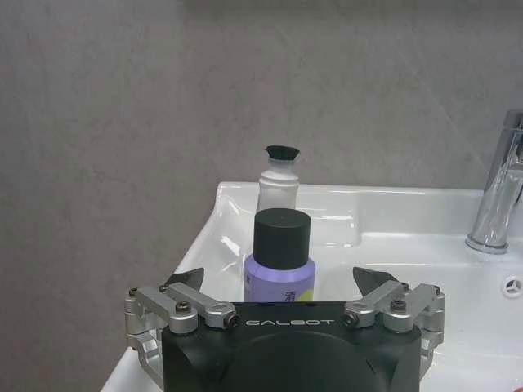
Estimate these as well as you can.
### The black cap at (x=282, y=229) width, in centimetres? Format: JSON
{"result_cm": 3.2}

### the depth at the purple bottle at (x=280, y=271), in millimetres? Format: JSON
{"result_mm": 185}

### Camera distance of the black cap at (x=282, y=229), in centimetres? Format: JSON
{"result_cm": 18.2}

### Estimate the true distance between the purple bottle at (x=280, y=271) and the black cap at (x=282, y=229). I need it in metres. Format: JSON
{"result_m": 0.025}

